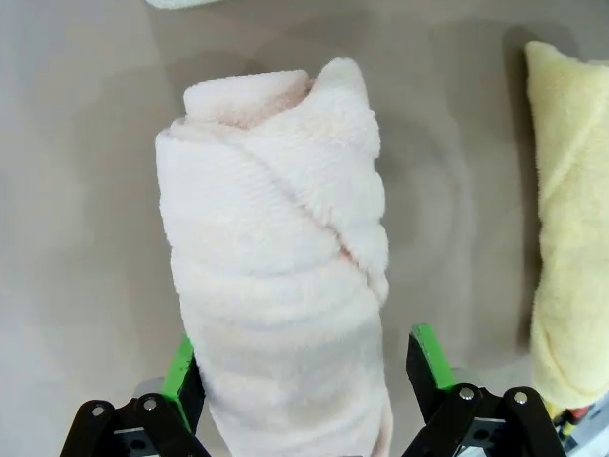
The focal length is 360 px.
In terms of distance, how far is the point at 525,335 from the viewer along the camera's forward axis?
22.0cm

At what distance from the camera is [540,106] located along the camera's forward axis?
0.475 feet

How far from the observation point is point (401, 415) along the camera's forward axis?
0.710ft

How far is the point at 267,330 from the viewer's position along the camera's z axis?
9.6 centimetres

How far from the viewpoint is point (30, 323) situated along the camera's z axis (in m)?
0.15

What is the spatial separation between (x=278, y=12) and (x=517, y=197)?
0.16m

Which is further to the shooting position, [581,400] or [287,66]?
[581,400]

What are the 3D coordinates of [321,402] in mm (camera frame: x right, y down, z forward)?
(6, 56, 106)

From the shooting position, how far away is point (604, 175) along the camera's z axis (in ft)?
0.41

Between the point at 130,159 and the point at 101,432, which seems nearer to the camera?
the point at 101,432

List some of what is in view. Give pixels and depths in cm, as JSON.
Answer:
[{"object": "pale pink rolled terry towel", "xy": [273, 280], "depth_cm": 9.2}]

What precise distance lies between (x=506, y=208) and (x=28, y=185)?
254 mm

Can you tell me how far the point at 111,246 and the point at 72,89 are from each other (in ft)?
0.25

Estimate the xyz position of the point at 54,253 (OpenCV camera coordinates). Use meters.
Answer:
(-0.122, 0.012, 0.145)

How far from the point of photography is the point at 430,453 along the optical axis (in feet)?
0.23

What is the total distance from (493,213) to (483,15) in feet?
0.36

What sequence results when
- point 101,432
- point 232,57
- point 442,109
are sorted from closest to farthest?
1. point 101,432
2. point 232,57
3. point 442,109

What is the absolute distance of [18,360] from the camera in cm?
15.5
